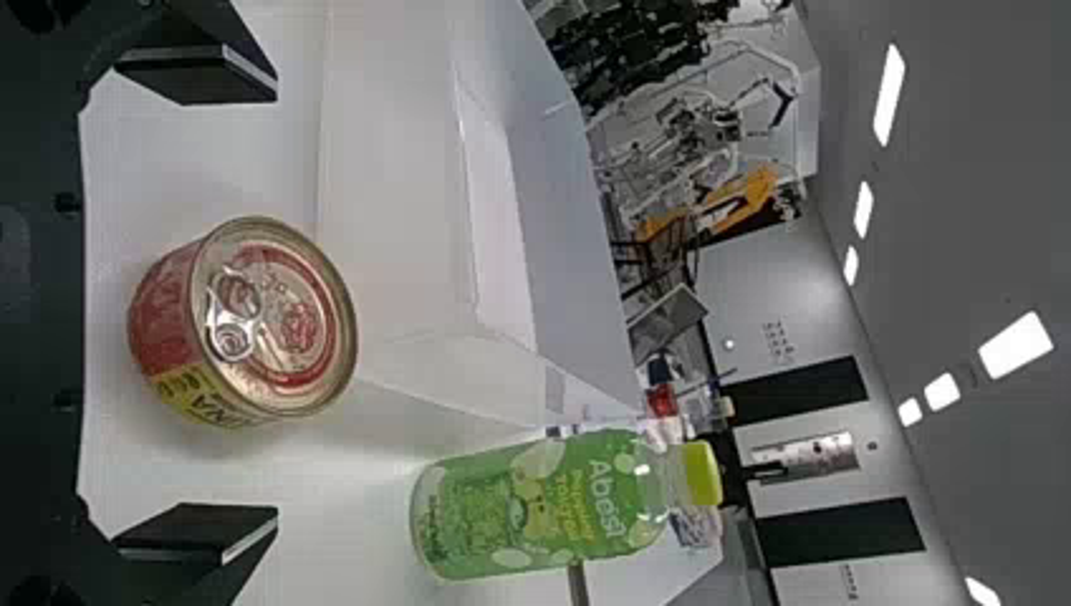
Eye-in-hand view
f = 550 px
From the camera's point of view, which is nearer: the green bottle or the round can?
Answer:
The round can
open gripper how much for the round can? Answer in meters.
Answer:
0.080 m
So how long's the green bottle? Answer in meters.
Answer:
0.154 m
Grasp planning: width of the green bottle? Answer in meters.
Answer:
0.058 m
